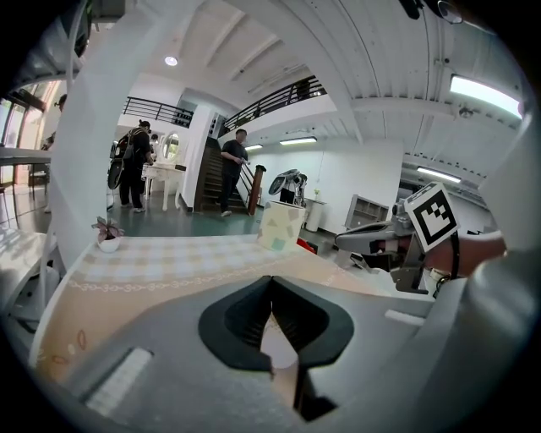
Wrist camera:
* **the container at (281, 227) z-depth:** 0.48 metres
* **the point at (333, 218) z-depth:** 2.97 metres
* **the point at (270, 126) z-depth:** 2.86 metres
* **the point at (256, 178) z-depth:** 3.10 metres
* **the point at (260, 109) z-depth:** 3.33 metres
